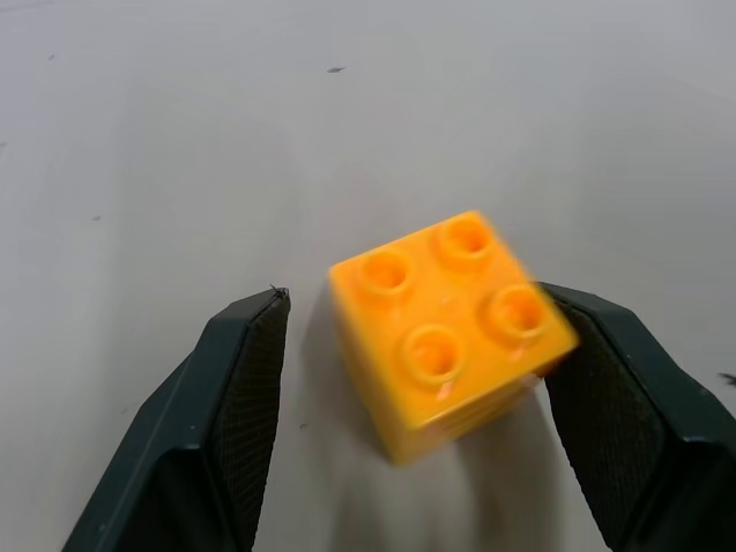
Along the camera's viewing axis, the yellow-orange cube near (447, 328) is 7.9 cm out.
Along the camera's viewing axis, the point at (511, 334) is 7.7 cm out.
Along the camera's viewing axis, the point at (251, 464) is 7.2 cm out.
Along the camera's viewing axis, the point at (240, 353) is 7.3 cm out.
